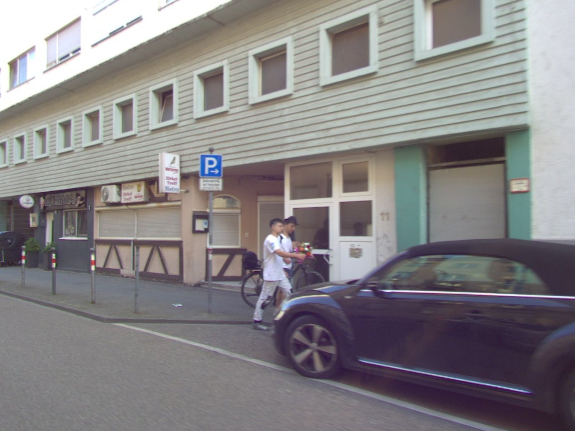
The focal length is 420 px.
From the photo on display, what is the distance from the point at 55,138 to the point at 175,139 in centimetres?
703

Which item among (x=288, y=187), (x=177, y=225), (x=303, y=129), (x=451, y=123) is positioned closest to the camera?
(x=451, y=123)

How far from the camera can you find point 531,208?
20.3 ft

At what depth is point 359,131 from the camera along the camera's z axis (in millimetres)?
7685

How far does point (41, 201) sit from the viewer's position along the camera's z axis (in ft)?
52.6

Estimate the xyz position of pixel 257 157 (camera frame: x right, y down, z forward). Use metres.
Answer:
(-0.66, -1.24, 9.19)

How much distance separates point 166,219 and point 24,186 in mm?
8703

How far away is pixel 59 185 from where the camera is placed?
14848mm

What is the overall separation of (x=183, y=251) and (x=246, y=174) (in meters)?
2.63

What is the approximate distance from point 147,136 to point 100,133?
2.41m

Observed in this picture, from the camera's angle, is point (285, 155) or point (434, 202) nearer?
point (434, 202)

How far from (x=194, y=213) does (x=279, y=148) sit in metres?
3.28

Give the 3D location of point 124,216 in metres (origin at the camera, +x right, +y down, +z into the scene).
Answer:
(-5.15, 0.05, 13.03)

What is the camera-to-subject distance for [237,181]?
11367 mm

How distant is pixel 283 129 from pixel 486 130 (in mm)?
3896

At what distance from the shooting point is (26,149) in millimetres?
16477

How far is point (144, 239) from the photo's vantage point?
1233 cm

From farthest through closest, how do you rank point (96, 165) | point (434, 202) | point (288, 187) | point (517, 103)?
point (96, 165) > point (288, 187) > point (434, 202) > point (517, 103)

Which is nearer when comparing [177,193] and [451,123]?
[451,123]

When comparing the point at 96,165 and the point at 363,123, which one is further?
the point at 96,165

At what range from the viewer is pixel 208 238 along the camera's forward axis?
11.2m

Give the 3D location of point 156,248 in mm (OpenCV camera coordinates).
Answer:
(-3773, 921, 11822)

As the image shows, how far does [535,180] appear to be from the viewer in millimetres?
6181
